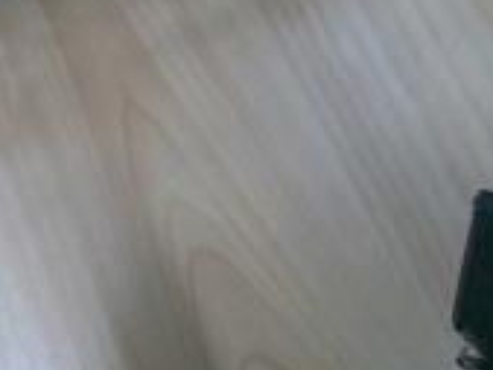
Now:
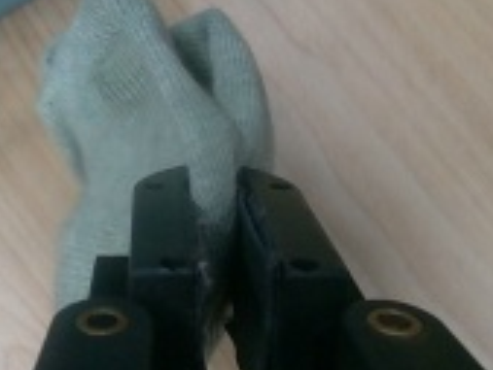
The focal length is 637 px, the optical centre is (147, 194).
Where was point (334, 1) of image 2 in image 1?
out of view
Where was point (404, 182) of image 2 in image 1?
out of view
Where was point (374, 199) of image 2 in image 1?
out of view
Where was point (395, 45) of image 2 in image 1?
out of view
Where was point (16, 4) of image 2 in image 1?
out of view
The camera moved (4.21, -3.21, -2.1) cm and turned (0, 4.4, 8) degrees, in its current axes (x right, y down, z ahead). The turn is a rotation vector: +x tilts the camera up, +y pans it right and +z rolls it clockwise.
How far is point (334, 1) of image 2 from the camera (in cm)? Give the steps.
In image 1: out of view, so can't triangulate
Depth ≈ 21.2 cm
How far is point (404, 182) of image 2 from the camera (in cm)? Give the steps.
In image 1: out of view, so can't triangulate
Depth ≈ 19.5 cm
